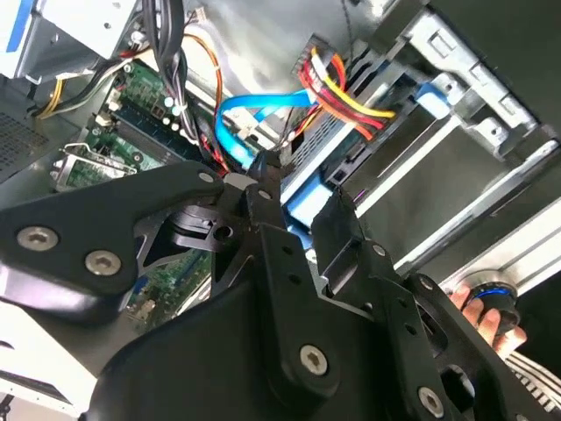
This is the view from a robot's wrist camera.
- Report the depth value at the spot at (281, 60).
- About 12.2 inches.
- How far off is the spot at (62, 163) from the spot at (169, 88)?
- About 5.9 inches.
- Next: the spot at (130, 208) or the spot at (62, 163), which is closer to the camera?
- The spot at (130, 208).
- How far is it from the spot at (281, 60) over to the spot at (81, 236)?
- About 11.1 inches.
